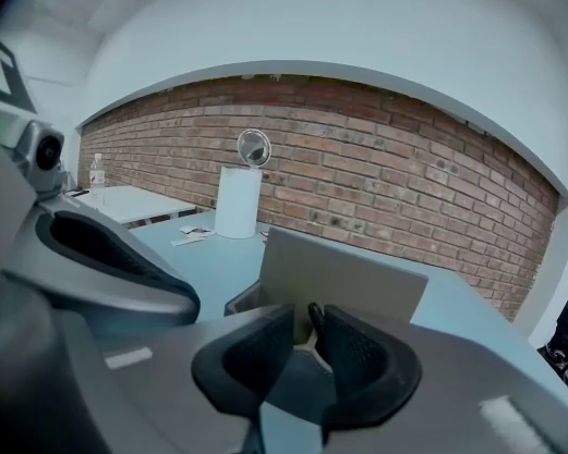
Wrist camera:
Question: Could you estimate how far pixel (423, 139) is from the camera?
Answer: About 46.6 centimetres.

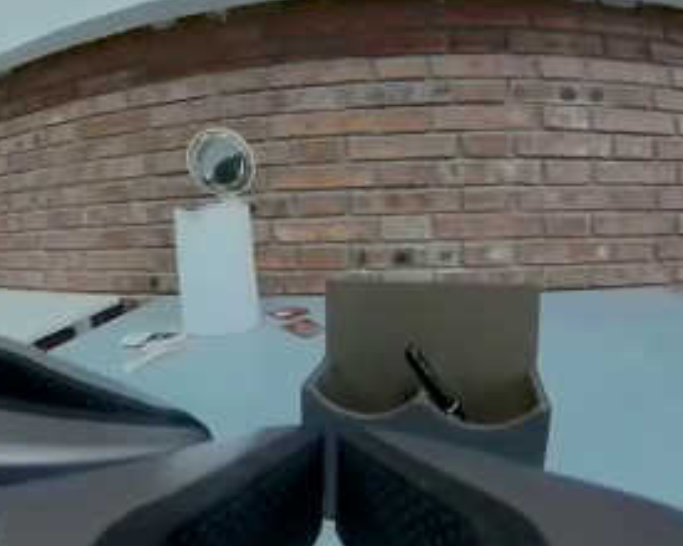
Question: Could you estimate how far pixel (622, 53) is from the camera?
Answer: About 64.7 centimetres.

